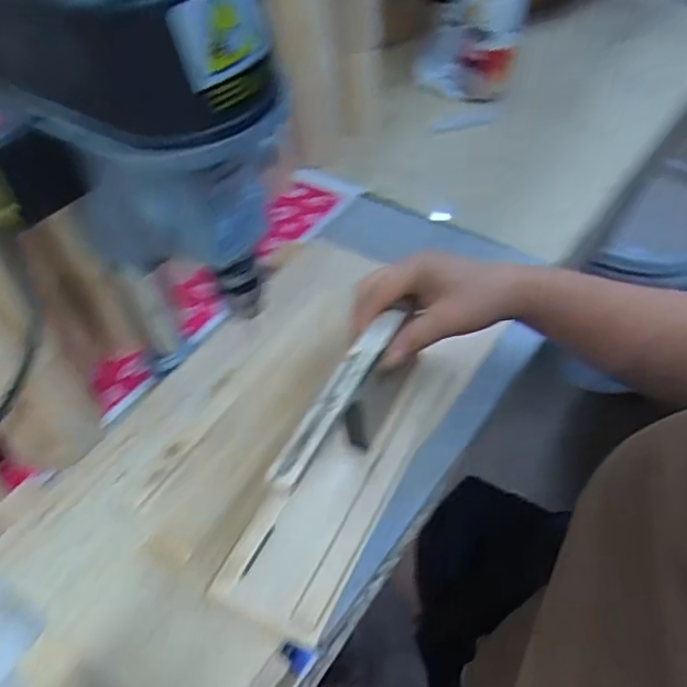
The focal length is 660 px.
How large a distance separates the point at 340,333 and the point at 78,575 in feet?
0.84

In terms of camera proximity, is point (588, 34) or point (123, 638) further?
point (588, 34)

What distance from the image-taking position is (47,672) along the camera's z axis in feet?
1.33

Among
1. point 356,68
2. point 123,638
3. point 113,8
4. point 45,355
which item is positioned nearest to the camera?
point 113,8

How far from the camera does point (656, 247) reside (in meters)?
1.08

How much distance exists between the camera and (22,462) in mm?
510

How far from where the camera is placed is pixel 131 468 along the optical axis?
19.21 inches

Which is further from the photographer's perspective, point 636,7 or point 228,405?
point 636,7

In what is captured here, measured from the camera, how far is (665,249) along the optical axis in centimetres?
108.8

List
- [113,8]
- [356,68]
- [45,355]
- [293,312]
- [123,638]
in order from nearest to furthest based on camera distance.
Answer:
[113,8] < [123,638] < [45,355] < [293,312] < [356,68]

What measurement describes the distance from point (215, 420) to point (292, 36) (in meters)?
0.49

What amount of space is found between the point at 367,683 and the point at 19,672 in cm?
71.8

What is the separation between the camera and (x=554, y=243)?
844 millimetres

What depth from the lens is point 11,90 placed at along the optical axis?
1.029 feet

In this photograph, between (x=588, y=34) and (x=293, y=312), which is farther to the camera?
(x=588, y=34)

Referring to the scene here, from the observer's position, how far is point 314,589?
0.41 m

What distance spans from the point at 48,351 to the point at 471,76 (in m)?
0.63

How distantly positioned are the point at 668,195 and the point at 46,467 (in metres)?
0.97

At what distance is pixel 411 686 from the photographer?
1.01 meters

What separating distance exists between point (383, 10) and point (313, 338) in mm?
511

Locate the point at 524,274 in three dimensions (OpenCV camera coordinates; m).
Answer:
(0.118, -0.045, 0.429)

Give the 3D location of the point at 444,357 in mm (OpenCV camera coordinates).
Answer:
(80, 11, 521)

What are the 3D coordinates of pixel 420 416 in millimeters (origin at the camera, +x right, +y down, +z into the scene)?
(57, 54, 485)
